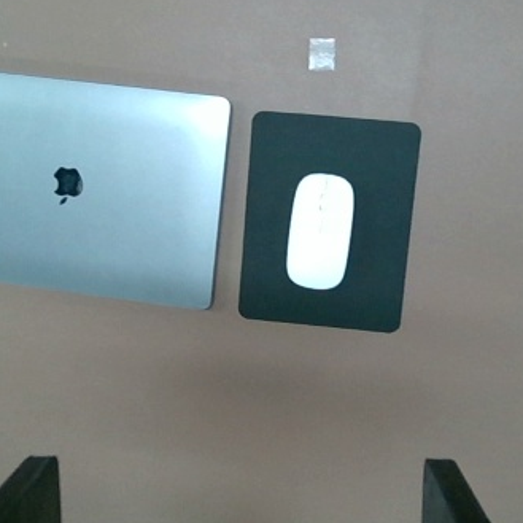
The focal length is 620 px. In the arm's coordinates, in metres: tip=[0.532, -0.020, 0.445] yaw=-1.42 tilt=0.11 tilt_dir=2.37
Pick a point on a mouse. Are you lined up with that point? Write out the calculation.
Mouse: at (320, 232)
Going straight down, the gripper lands at: (312, 232)
Offset right in the picture ≈ 0.007 m
Offset up in the picture ≈ -0.001 m
Picture right, in the arm's axes = (cos(yaw), sin(yaw)) = (cos(-1.42), sin(-1.42)) = (0.150, -0.989)
Picture up, in the arm's axes = (-sin(yaw), cos(yaw)) = (0.989, 0.150)
Move = offset right × picture right + offset up × picture up = 0.007 × (0.150, -0.989) + (-0.001) × (0.989, 0.150) = (0.000, -0.007) m
Goal = tip + move = (0.532, -0.020) + (0.000, -0.007) = (0.532, -0.027) m
Distance to move = √(0.000² + (-0.007)²) = 0.007 m
Lined up (within 0.02 m)? 0.007 < 0.02, so yes
